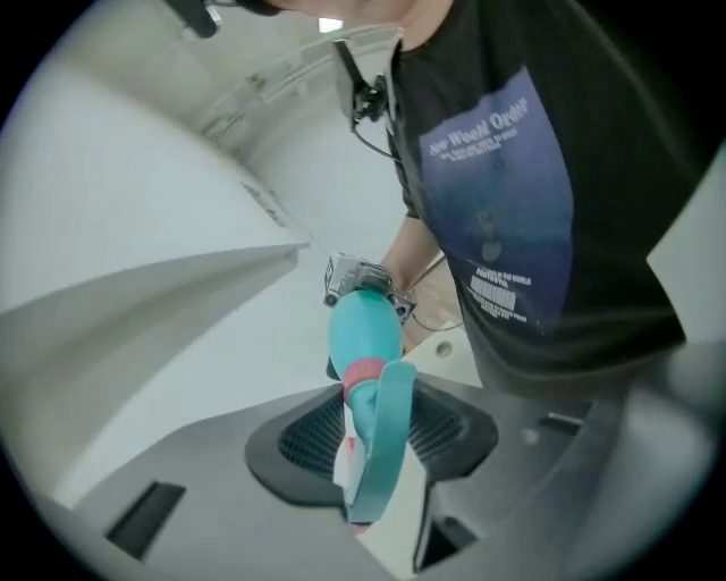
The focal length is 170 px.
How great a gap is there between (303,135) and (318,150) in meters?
0.322

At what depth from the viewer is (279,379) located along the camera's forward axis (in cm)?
51.9

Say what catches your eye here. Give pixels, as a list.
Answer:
- bottle (366, 322)

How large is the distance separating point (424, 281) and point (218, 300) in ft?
7.388

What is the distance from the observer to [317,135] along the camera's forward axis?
182.7 centimetres

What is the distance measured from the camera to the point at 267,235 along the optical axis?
35.91 inches

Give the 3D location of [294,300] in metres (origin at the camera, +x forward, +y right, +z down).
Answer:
(1.067, -0.467, 0.078)

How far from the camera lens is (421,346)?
623 mm

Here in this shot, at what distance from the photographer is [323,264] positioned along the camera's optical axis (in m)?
2.079

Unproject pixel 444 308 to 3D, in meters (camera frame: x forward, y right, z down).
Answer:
(1.743, 0.840, 0.215)

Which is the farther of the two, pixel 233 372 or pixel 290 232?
pixel 290 232

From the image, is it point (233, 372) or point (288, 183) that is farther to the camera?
point (288, 183)

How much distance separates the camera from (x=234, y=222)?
0.633 m

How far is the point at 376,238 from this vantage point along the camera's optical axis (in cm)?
230.1

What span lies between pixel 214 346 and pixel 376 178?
2.466m

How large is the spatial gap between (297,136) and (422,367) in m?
2.874

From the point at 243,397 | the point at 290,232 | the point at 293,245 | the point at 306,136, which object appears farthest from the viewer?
the point at 306,136

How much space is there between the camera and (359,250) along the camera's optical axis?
7.542ft
